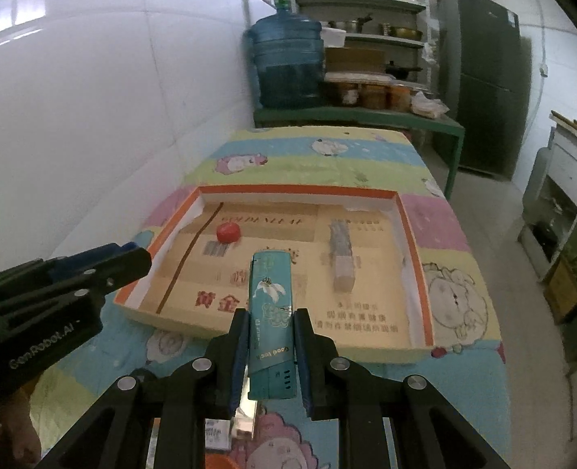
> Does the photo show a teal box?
yes
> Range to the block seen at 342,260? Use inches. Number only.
9.7
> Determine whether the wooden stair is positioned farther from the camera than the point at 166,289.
not in frame
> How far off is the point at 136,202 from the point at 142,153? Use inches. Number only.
3.5
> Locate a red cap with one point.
228,232
